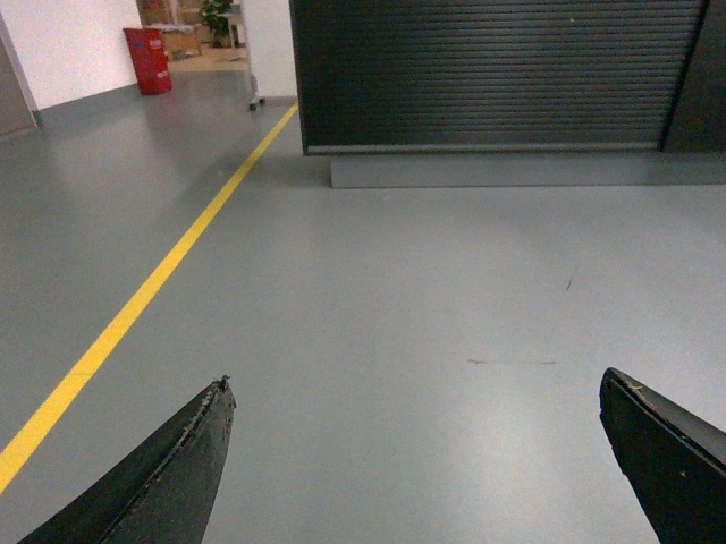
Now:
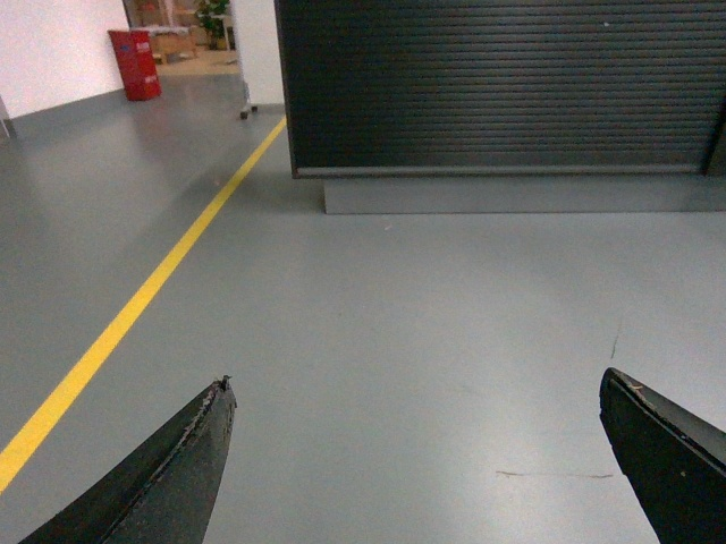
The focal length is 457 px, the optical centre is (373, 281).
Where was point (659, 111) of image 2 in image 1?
[623, 95]
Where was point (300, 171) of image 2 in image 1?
[310, 149]
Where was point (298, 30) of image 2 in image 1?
[310, 24]
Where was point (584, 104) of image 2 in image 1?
[558, 89]
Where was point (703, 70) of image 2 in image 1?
[660, 60]
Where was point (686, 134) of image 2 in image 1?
[648, 115]
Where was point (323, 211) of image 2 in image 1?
[330, 185]
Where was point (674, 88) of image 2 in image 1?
[635, 75]
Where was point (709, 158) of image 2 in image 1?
[665, 136]
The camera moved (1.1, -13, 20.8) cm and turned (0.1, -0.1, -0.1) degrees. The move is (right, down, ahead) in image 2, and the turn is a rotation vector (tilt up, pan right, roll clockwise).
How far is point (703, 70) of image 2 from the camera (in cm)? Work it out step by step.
Same point in image 1: (660, 60)
Lens distortion: small
Corrected for the turn = (660, 60) rotated by (-0.1, 0.1, 0.1) degrees = (661, 61)
Parallax in x = 661 - 703 = -42 px
Pixels from centre = 661 - 373 = 288 px
Depth = (focal length × move right - pixels from centre × move ahead) / parallax = (457 × 1.1 - 288 × 20.8) / (-42) = (502.7 - 5990.4) / (-42) = -5487.7 / (-42) = 130.7 cm
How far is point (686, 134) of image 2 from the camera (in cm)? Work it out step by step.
Same point in image 1: (648, 115)
Lens distortion: small
Corrected for the turn = (648, 115) rotated by (-0.1, 0.1, 0.1) degrees = (649, 116)
Parallax in x = 649 - 686 = -37 px
Pixels from centre = 649 - 373 = 276 px
Depth = (focal length × move right - pixels from centre × move ahead) / parallax = (457 × 1.1 - 276 × 20.8) / (-37) = (502.7 - 5740.8) / (-37) = -5238.1 / (-37) = 141.6 cm
